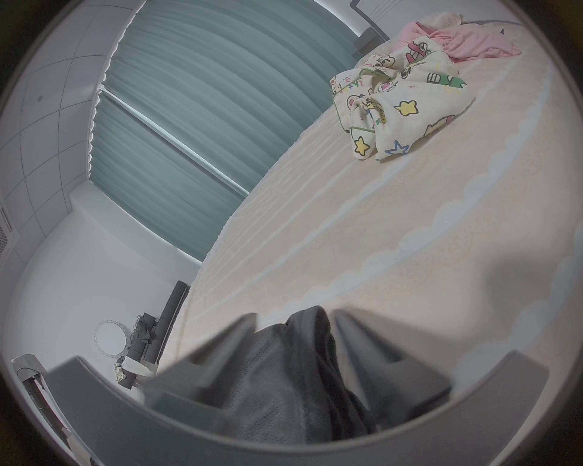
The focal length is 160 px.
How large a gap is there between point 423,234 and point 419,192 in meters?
0.037

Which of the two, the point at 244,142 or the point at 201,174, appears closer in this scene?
the point at 244,142

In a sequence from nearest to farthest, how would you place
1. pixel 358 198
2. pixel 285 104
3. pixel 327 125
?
pixel 358 198
pixel 327 125
pixel 285 104

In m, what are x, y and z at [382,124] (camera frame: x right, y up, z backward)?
(0.088, 0.105, -0.119)

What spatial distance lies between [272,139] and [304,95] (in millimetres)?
471

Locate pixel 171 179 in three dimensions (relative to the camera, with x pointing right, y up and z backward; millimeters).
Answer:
(-1388, 631, -1503)

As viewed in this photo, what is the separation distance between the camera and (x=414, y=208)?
0.095 metres

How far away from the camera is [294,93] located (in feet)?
3.368

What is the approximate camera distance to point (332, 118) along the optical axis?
1.628 ft

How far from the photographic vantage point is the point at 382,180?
0.448 ft

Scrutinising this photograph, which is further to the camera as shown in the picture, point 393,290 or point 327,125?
point 327,125

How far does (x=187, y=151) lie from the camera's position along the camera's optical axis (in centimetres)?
128.7

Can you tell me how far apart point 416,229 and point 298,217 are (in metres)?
0.169

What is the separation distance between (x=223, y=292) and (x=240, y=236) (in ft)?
0.729

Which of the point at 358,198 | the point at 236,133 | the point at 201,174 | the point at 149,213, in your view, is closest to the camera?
the point at 358,198

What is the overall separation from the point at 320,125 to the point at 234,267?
65.9 centimetres

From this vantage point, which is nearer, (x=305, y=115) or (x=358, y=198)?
(x=358, y=198)

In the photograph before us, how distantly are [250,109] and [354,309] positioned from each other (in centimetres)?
155.4

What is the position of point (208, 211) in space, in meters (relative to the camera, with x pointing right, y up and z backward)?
(-1.012, 0.275, -1.786)

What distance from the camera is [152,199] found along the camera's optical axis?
1.652 m

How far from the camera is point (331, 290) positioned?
11.7 centimetres

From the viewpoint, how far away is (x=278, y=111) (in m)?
1.129

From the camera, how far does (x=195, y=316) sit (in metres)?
0.434
